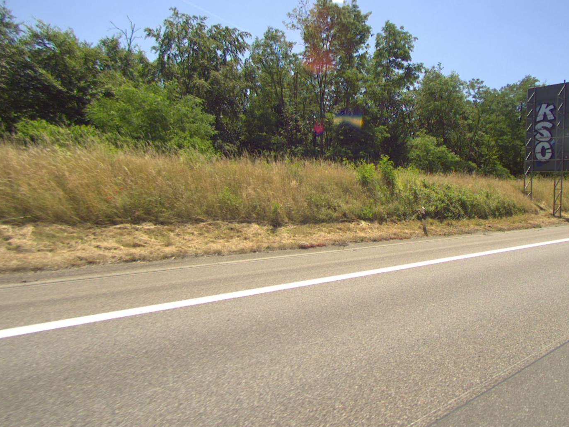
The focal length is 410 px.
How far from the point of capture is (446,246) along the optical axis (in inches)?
479

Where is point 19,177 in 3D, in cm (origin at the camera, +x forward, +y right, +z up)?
(1059, -646, 86)

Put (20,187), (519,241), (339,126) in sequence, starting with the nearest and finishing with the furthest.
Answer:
(20,187) → (519,241) → (339,126)

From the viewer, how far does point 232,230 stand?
12.6 m

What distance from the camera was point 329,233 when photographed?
45.6 ft

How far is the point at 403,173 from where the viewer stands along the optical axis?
21.5m

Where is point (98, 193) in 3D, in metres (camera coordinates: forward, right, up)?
(11.36, -4.93, 0.53)

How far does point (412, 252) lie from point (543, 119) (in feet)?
78.9

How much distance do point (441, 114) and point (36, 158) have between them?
45.9 metres

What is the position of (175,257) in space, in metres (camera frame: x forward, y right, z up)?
(9.75, -2.49, -0.96)

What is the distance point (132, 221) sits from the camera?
1142 centimetres

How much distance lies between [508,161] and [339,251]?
45.2 m

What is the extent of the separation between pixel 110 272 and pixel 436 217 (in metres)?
14.7

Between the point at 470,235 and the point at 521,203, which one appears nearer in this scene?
the point at 470,235

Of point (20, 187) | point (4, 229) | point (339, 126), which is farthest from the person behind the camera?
point (339, 126)

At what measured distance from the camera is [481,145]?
182 feet

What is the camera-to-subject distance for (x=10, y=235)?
943 cm

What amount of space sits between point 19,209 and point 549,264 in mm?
12293

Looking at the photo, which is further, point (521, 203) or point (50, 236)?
point (521, 203)

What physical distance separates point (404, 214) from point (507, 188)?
12072 millimetres

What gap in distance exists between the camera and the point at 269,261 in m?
9.72

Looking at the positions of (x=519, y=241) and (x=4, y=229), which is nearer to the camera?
(x=4, y=229)

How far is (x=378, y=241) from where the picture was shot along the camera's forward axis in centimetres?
1348
